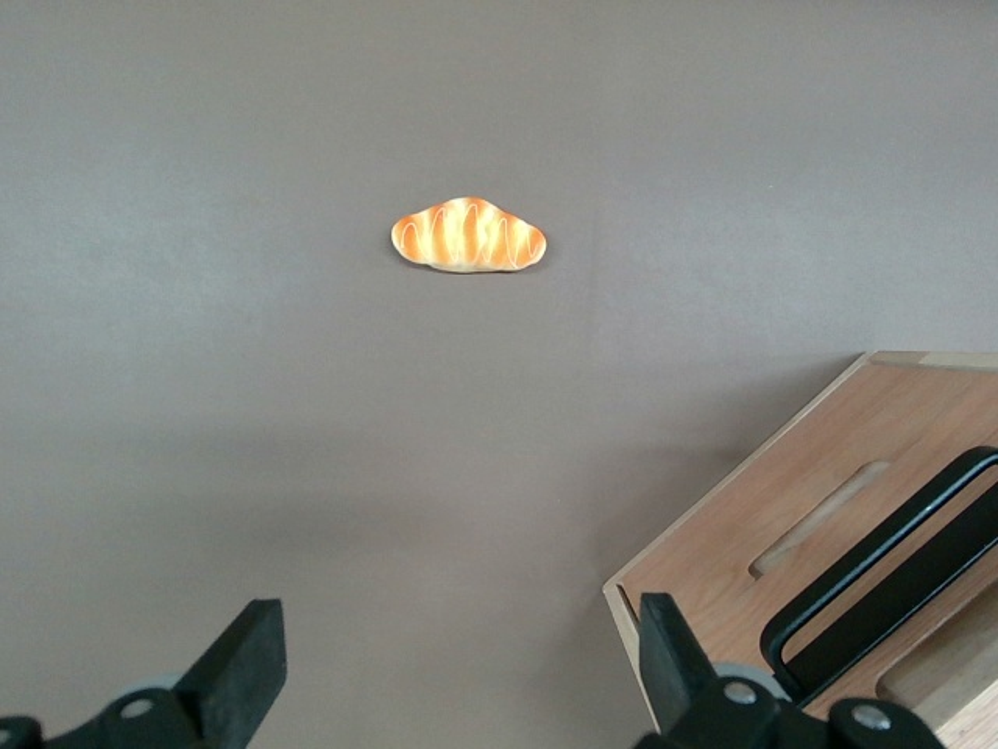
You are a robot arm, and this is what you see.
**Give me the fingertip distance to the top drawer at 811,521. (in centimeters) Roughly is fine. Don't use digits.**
Thirty-four centimetres

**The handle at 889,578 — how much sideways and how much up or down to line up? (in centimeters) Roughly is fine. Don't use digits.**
Right by twenty-two centimetres; down by seven centimetres

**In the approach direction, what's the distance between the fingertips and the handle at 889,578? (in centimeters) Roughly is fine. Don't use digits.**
Fourteen centimetres

